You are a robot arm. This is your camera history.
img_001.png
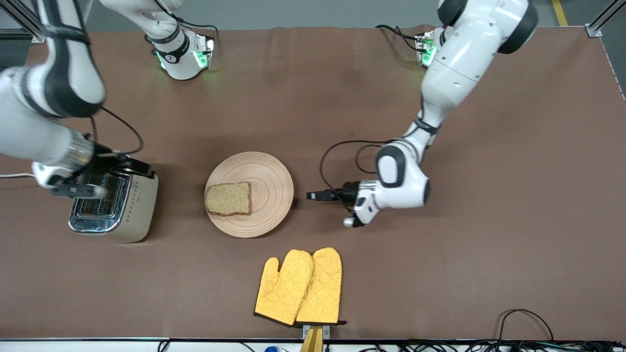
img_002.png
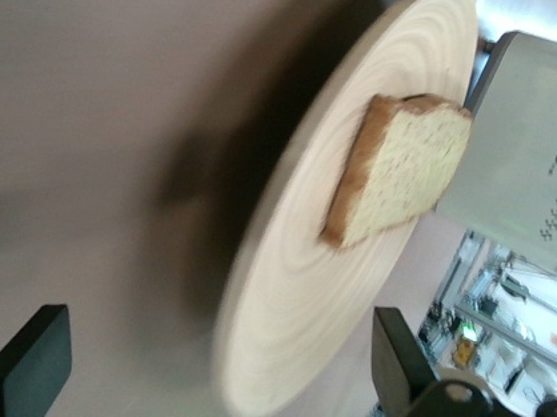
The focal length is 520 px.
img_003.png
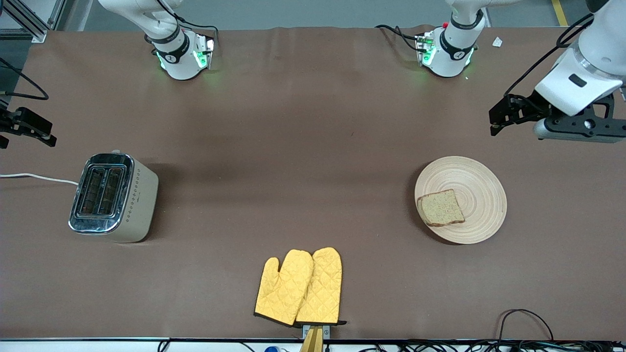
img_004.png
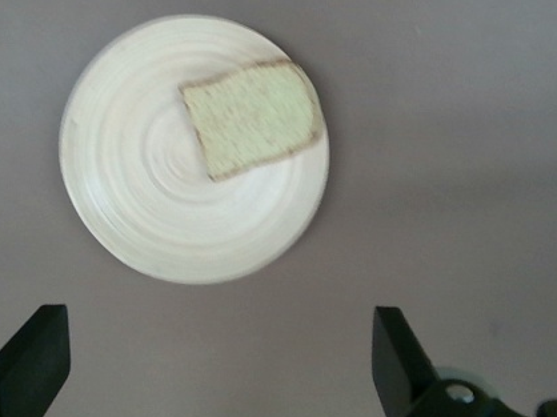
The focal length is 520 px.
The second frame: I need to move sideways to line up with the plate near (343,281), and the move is 8.0 centimetres to the right.
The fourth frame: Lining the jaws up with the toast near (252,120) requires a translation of 0.9 centimetres to the right and 4.9 centimetres up.
